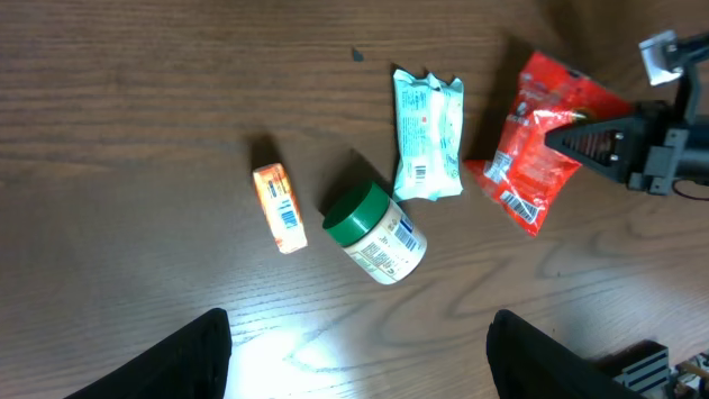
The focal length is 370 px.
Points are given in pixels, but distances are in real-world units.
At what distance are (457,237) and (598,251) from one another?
238 mm

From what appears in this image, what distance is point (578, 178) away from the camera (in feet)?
1.585

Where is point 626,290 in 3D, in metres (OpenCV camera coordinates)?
(0.406, 0.136, 0.537)

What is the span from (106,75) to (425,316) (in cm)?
39.3

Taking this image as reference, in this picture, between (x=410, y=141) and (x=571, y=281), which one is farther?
(x=571, y=281)

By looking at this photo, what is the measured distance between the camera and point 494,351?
0.092 metres

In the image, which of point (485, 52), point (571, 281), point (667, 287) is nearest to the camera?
point (485, 52)

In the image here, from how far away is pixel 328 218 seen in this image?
34.9cm

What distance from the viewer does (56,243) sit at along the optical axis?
0.982 ft

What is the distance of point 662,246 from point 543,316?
247 mm

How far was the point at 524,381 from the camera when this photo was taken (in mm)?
77

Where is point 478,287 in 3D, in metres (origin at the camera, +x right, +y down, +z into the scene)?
(0.151, 0.107, 0.445)

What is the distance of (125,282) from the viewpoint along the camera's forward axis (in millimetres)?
318

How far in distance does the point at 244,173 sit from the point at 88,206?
0.425ft

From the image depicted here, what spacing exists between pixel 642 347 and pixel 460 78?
51.8 centimetres

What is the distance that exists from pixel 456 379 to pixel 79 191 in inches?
17.60

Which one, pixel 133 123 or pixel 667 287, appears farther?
pixel 667 287

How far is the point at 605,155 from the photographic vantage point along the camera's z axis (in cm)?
34.9

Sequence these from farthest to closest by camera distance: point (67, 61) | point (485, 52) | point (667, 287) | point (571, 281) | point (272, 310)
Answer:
point (667, 287) → point (571, 281) → point (485, 52) → point (272, 310) → point (67, 61)

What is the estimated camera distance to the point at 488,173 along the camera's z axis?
401 mm

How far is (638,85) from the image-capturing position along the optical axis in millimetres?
505

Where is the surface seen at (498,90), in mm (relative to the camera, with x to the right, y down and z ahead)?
(169, -128, 428)

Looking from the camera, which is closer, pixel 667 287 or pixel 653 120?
pixel 653 120
